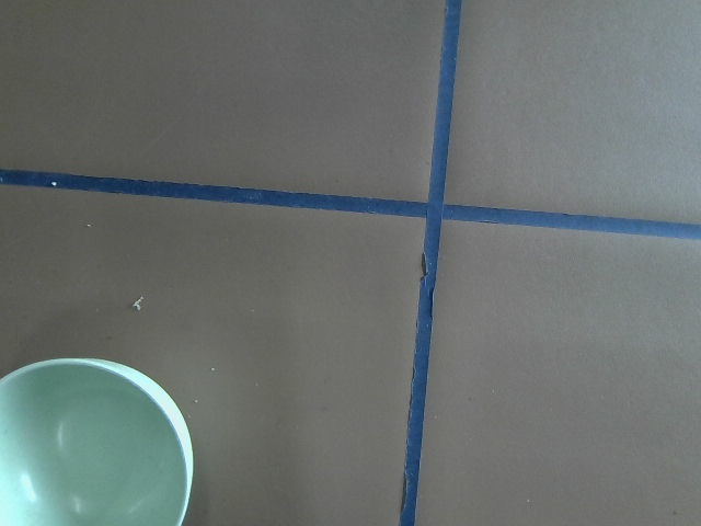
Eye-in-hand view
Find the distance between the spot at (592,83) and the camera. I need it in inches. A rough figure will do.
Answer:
13in
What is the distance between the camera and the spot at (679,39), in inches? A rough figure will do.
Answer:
13in
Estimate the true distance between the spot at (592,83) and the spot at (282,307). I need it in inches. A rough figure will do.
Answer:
10in
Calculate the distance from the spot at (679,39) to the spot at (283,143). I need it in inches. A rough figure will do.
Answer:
11in
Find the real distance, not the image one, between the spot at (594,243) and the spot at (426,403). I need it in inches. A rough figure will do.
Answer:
6in
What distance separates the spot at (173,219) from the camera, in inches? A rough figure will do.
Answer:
13in
